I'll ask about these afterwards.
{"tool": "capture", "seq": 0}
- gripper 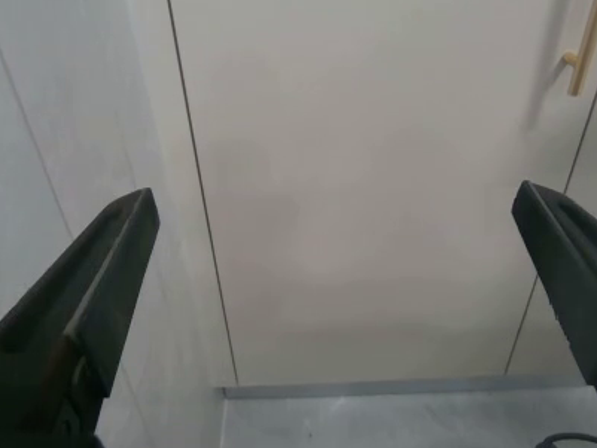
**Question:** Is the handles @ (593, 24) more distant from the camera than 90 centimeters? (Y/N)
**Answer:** N

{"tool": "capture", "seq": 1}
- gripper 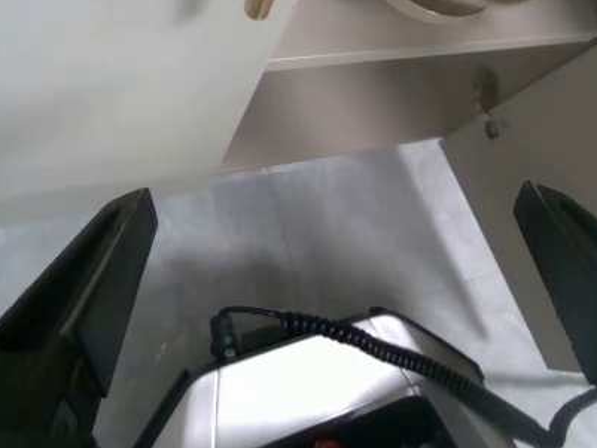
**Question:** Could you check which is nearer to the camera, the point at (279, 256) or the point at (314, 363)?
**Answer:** the point at (314, 363)

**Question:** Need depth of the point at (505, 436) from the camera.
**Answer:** 59.0 centimeters

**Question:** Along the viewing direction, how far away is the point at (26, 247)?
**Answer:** 65.7 centimeters

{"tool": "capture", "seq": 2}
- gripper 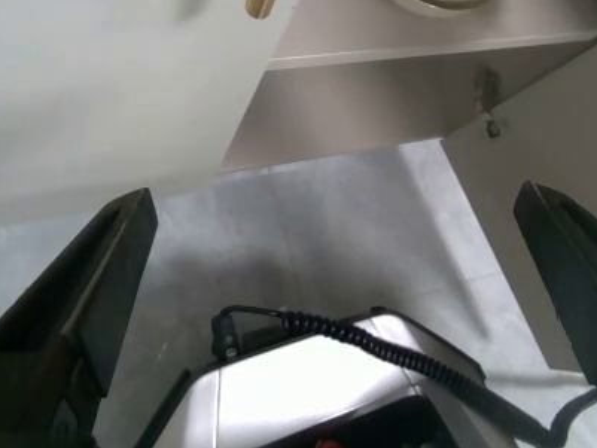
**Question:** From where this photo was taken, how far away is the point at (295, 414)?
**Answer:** 50.9 centimeters

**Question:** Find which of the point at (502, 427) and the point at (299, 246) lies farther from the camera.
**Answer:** the point at (299, 246)

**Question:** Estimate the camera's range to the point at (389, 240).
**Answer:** 86.5 centimeters

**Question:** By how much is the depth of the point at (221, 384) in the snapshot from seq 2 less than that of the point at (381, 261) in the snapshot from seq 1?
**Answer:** 37.1 centimeters

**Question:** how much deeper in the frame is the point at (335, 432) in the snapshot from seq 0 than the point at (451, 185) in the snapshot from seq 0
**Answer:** 21.6 centimeters

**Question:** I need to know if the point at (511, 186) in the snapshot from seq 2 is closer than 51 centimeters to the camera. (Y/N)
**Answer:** N

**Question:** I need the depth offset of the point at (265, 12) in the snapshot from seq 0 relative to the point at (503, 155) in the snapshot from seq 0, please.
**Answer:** -8.2 centimeters

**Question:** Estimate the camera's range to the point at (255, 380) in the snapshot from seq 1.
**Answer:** 49.4 centimeters

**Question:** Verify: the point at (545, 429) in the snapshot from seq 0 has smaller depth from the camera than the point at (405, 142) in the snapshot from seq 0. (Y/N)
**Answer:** N

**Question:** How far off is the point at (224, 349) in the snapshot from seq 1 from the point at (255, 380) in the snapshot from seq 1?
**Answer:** 5.2 centimeters

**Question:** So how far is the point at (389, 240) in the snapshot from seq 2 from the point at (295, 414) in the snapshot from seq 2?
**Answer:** 42.8 centimeters

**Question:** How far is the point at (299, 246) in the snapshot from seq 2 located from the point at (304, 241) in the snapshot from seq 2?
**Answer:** 1.1 centimeters

